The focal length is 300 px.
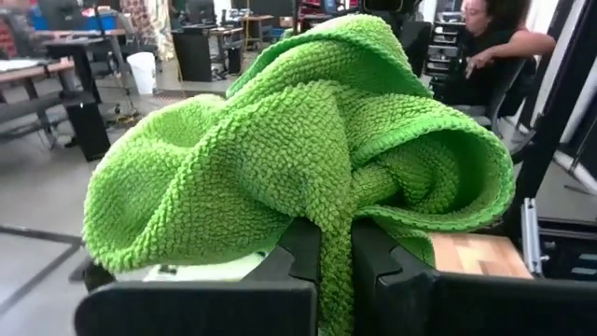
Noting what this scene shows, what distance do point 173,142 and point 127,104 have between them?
16.469 ft

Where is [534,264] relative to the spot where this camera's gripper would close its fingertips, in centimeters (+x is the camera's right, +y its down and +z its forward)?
(48.0, 17.8, 51.5)

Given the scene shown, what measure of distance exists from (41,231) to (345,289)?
8.821 ft

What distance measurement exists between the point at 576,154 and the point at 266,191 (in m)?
3.60

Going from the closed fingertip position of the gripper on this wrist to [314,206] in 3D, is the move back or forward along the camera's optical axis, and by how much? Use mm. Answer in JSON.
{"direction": "back", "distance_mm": 21}

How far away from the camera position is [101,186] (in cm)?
10.7

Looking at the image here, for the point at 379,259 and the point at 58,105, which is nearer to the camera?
the point at 379,259

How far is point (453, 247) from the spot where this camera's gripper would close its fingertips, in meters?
0.68

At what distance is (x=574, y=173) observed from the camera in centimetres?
268.5

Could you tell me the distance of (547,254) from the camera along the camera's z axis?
2.287ft

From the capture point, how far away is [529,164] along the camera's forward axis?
0.62 metres

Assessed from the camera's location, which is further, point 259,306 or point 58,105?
point 58,105

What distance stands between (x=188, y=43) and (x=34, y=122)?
280.6 centimetres

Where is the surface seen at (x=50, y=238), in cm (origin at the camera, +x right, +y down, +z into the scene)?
(-165.5, 45.1, 198.1)

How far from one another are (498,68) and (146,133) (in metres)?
2.17

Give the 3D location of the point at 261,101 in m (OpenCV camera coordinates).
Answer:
(-0.012, -0.021, 0.092)

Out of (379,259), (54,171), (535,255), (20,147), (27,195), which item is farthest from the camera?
(20,147)

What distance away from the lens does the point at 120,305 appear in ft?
0.11

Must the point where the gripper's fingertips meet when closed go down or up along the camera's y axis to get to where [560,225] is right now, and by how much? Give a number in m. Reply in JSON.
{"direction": "down", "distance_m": 0.112}

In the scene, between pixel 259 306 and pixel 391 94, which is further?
pixel 391 94

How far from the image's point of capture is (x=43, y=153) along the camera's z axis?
3116mm

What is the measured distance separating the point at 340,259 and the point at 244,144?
43 millimetres

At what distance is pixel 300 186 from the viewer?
0.300 ft

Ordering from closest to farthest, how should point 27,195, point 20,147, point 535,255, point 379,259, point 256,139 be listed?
point 379,259 < point 256,139 < point 535,255 < point 27,195 < point 20,147

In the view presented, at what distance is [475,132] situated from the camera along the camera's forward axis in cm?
9.2

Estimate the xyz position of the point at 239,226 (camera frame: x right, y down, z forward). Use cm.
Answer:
(-2.1, 1.9, 10.2)

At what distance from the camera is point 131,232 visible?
0.354 ft
